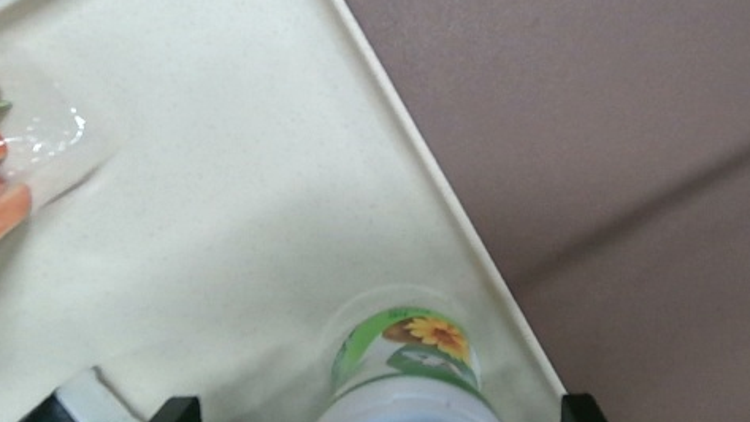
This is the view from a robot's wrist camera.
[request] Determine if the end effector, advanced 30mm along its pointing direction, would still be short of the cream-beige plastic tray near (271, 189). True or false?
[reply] true
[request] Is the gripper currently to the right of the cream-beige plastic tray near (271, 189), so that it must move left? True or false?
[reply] true
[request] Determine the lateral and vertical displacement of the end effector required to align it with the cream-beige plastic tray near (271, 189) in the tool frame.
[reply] left by 43mm, up by 47mm
